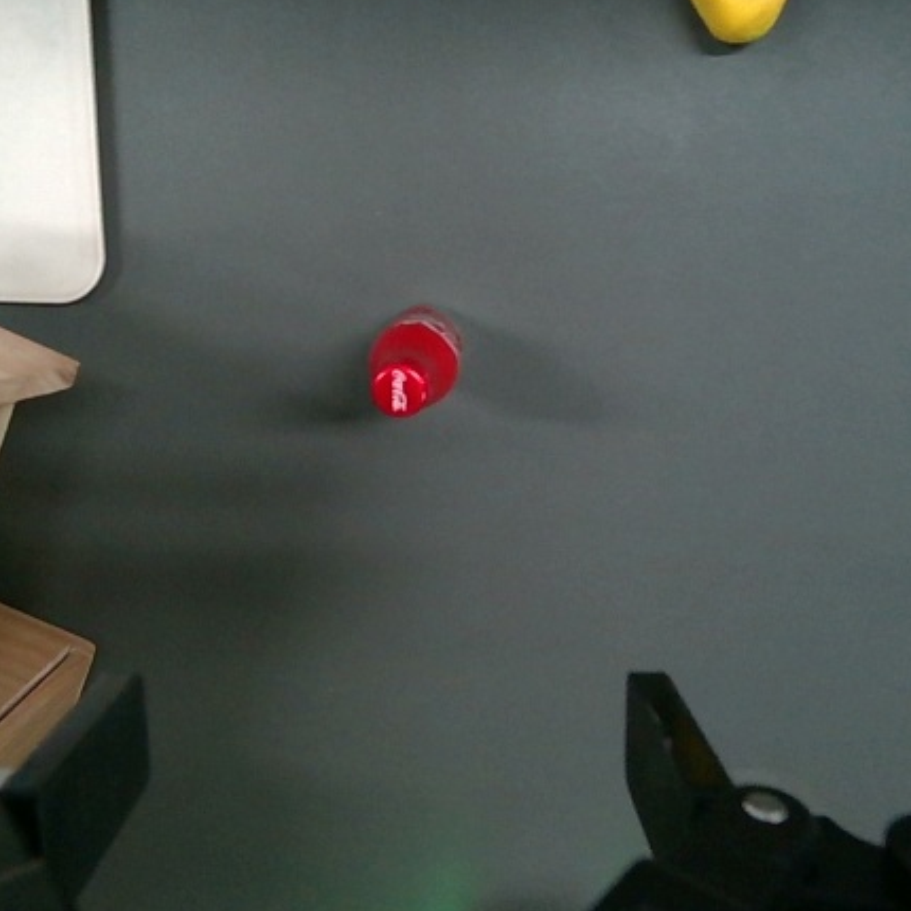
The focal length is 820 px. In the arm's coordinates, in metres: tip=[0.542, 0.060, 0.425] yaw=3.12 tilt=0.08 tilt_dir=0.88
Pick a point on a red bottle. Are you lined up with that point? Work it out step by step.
Red bottle: at (412, 365)
Spot straight below the gripper: (449, 363)
Gap right in the picture ≈ -0.013 m
Gap up in the picture ≈ 0.025 m
Picture right, in the arm's axes = (cos(yaw), sin(yaw)) = (cos(3.12), sin(3.12)) = (-1.000, 0.022)
Picture up, in the arm's axes = (-sin(yaw), cos(yaw)) = (-0.022, -1.000)
Move = gap right · picture right + gap up · picture up = -0.013 · (-1.000, 0.022) + 0.025 · (-0.022, -1.000) = (0.012, -0.025) m
Target = tip + move = (0.542, 0.060) + (0.012, -0.025) = (0.554, 0.035) m
Distance to move = √(0.012² + (-0.025)²) = 0.028 m
Lined up (within 0.02 m)? 0.028 ≥ 0.02, so no
